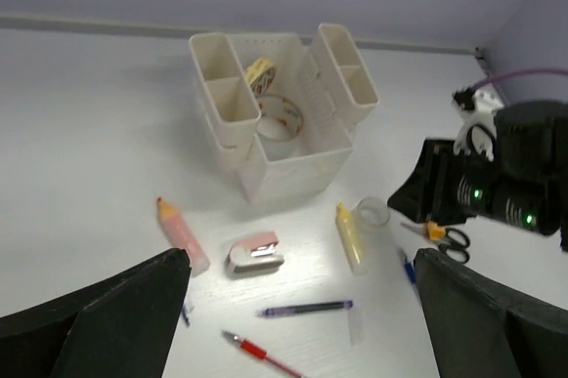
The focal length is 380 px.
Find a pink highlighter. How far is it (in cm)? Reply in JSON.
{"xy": [174, 227], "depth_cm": 43.8}
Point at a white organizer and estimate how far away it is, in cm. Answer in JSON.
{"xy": [325, 78], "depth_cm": 49.0}
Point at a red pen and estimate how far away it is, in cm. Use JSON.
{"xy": [236, 339], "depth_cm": 40.8}
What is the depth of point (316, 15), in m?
0.68
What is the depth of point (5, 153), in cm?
42.4
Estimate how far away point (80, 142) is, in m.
0.46
